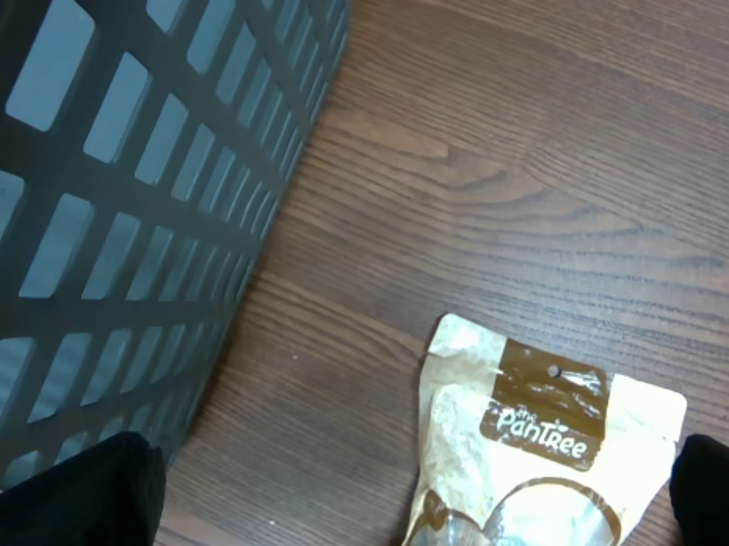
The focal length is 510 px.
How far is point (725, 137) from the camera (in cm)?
32.4
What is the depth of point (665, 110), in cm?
32.7
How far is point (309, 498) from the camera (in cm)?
32.1
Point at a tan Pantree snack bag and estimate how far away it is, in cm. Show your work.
Location: (549, 438)
Edges: (418, 437), (652, 496)
Apparent span = √((652 - 418)² + (496 - 437)²) = 241 px
Actual span ≈ 14.3 cm
Distance = focal length × actual span / apparent span = 510 × 14.3 / 241 = 30.3 cm
